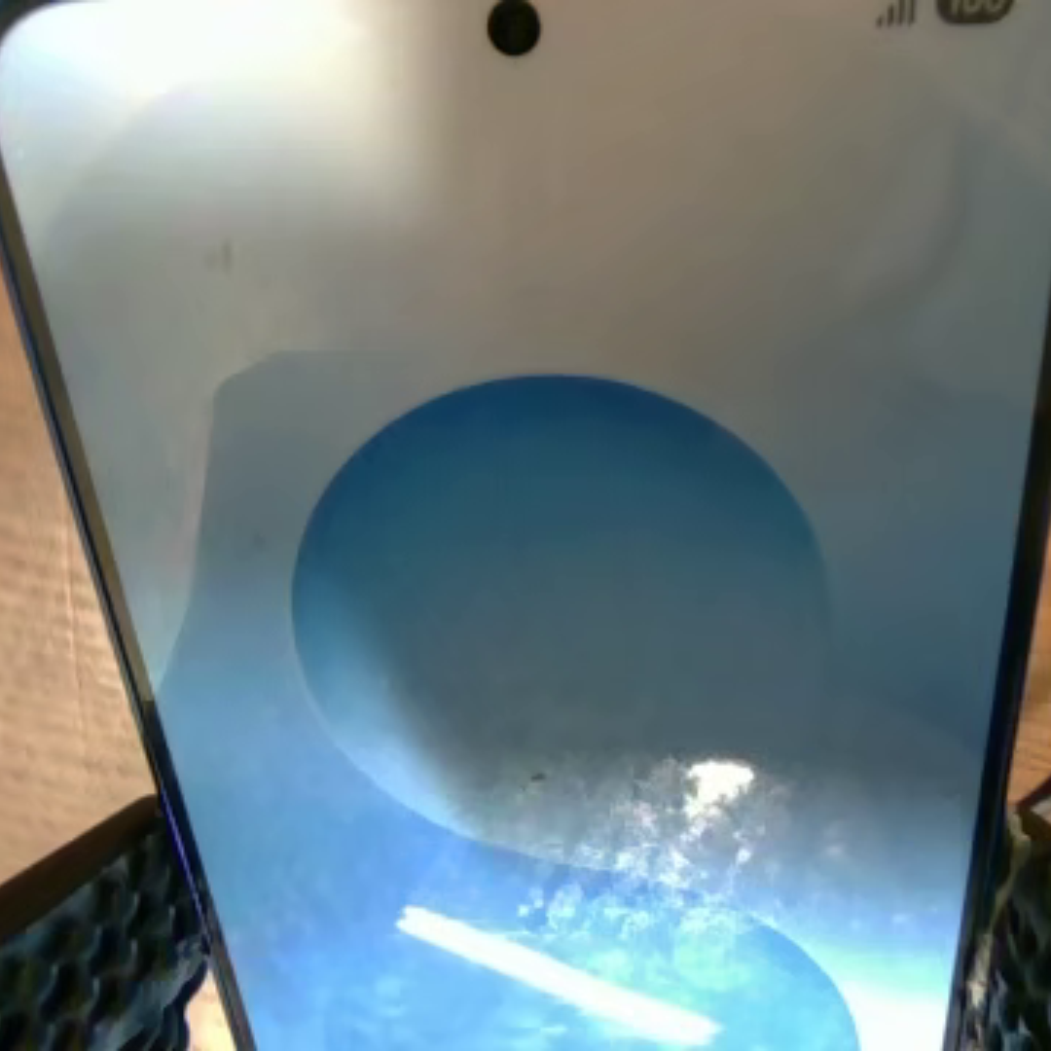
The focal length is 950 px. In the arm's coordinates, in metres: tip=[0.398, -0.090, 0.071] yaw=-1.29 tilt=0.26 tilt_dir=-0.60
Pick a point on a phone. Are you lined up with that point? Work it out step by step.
Phone: at (550, 296)
Spot straight below the gripper: (585, 862)
Gap right in the picture ≈ -0.005 m
Gap up in the picture ≈ 0.056 m
Picture right, in the arm's axes = (cos(yaw), sin(yaw)) = (cos(-1.29), sin(-1.29)) = (0.277, -0.961)
Picture up, in the arm's axes = (-sin(yaw), cos(yaw)) = (0.961, 0.277)
Move = gap right × picture right + gap up × picture up = -0.005 × (0.277, -0.961) + 0.056 × (0.961, 0.277) = (0.052, 0.020) m
New position = tip + move = (0.398, -0.090) + (0.052, 0.020) = (0.450, -0.070) m
Length of the move = √(0.052² + 0.020²) = 0.056 m
Lined up (within 0.02 m)? 0.056 ≥ 0.02, so no
